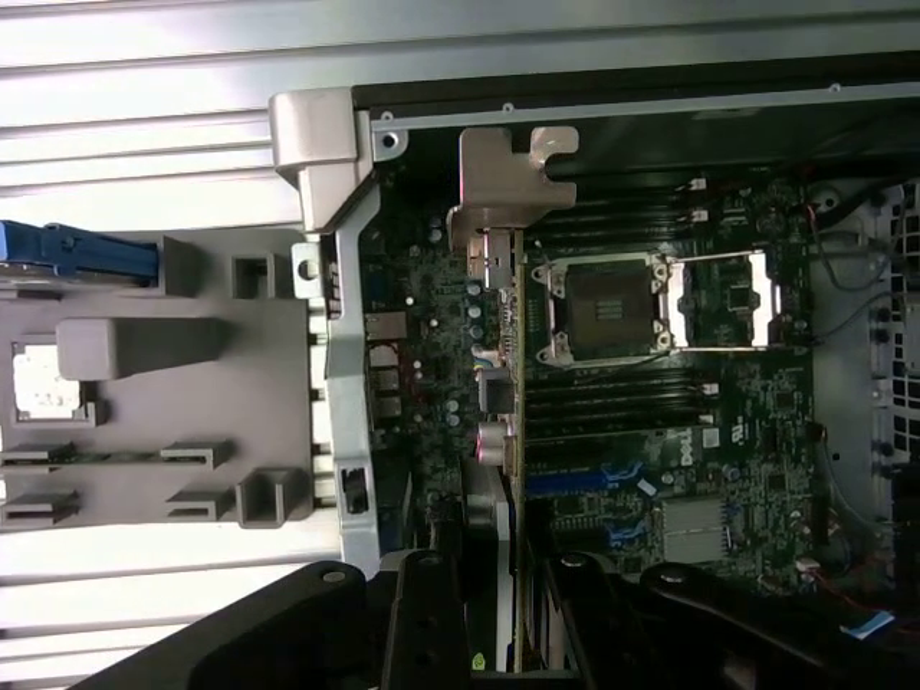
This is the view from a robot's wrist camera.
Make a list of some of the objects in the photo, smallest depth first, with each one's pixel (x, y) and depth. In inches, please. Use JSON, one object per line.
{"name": "blue connector", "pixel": [68, 252], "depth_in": 10.7}
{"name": "black memory slot", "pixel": [604, 210], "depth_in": 15.0}
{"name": "black memory slot", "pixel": [620, 216], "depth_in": 15.0}
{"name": "black memory slot", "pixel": [607, 235], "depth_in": 15.1}
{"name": "black memory slot", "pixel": [637, 401], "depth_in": 15.3}
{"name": "black memory slot", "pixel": [605, 390], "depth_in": 15.3}
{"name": "black memory slot", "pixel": [615, 377], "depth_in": 15.3}
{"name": "black memory slot", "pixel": [546, 430], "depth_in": 15.3}
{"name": "blue connector", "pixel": [617, 538], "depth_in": 15.4}
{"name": "blue connector", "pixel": [603, 479], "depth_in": 15.4}
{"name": "open computer chassis", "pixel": [707, 364], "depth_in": 15.4}
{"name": "green computer motherboard", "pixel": [641, 457], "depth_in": 15.6}

